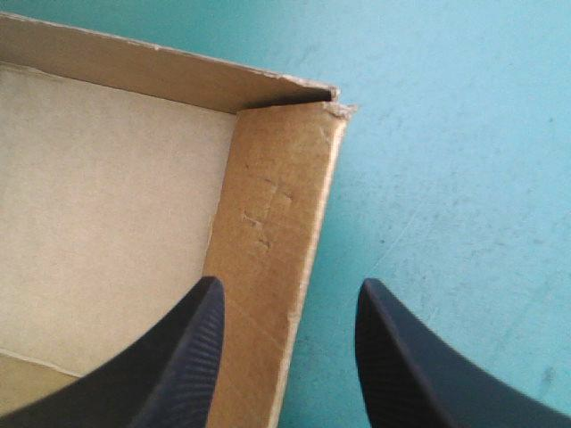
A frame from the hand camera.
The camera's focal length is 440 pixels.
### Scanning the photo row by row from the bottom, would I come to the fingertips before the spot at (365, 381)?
no

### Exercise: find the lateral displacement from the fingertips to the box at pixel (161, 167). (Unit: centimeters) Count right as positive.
-8

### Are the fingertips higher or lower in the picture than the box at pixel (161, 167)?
lower

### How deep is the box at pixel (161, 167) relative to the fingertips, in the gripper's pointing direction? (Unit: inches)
6

